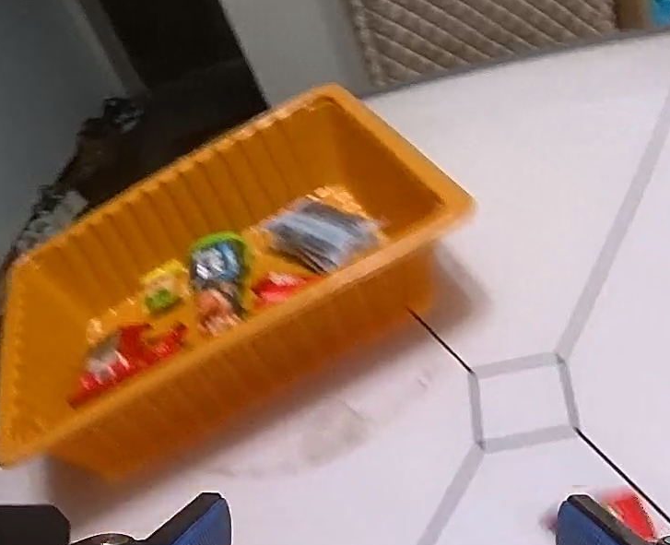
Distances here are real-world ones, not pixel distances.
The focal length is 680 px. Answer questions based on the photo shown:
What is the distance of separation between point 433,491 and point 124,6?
3.176 metres

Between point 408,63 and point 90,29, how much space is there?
7.682ft

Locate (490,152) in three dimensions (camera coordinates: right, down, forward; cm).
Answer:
(11.1, -8.7, 48.3)

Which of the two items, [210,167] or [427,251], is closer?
[427,251]

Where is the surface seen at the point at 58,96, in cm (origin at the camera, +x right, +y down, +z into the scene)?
(-119.6, -77.4, 275.0)

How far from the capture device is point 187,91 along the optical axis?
121.05 inches

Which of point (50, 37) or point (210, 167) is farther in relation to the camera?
point (50, 37)

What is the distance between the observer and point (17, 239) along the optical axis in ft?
7.833

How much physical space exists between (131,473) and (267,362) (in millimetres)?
107

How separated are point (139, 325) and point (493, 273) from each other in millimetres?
228

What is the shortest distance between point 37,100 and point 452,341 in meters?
2.713

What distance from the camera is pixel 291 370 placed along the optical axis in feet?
1.223

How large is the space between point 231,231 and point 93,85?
2845 mm

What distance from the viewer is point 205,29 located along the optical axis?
9.781 ft

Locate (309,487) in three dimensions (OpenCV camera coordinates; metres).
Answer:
(-0.013, 0.103, 0.322)

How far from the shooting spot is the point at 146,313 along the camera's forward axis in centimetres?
47.9

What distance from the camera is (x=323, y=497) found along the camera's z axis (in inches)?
12.38

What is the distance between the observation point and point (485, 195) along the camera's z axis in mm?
446

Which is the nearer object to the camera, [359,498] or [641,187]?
[359,498]

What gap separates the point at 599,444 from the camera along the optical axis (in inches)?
11.07

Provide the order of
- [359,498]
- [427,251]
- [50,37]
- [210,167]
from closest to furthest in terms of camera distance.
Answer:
1. [359,498]
2. [427,251]
3. [210,167]
4. [50,37]

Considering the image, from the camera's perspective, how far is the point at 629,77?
500 millimetres

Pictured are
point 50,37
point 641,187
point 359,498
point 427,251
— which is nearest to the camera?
point 359,498
